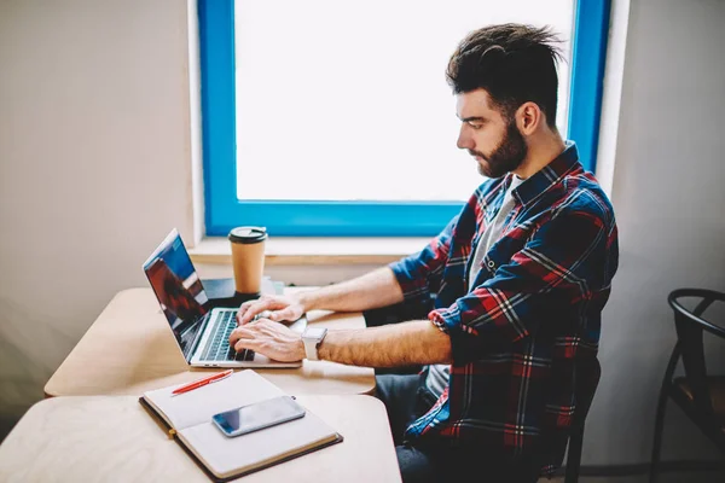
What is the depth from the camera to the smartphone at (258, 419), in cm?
106.5
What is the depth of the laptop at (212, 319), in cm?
141.8
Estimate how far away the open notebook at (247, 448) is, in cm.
103.2
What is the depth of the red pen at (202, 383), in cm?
118.8
